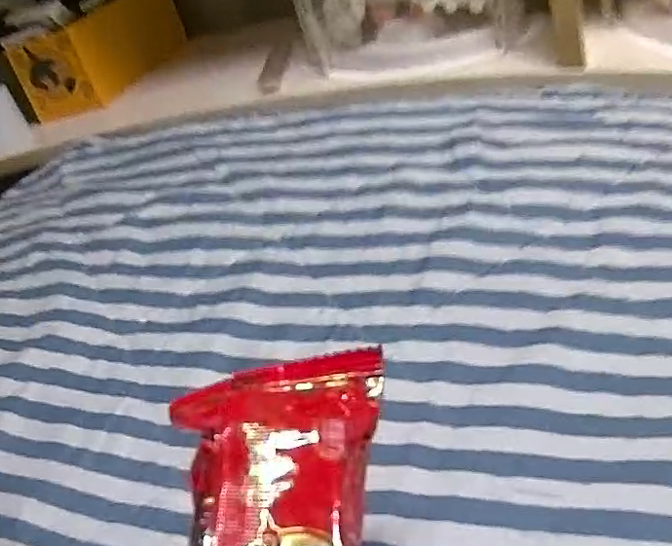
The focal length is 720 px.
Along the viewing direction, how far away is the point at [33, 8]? about 0.613 metres
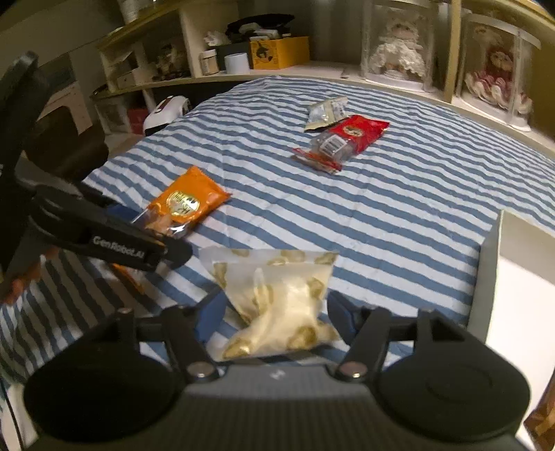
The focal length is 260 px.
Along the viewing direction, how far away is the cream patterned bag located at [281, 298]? about 0.132 metres
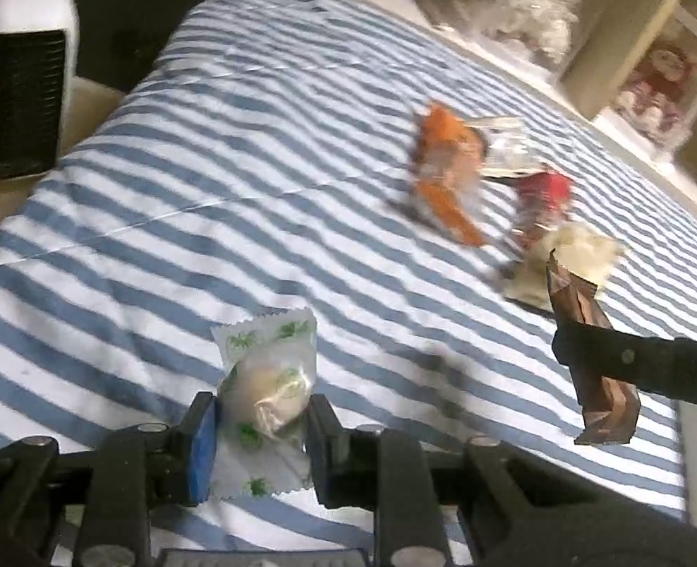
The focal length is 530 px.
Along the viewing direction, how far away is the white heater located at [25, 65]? about 0.373 metres
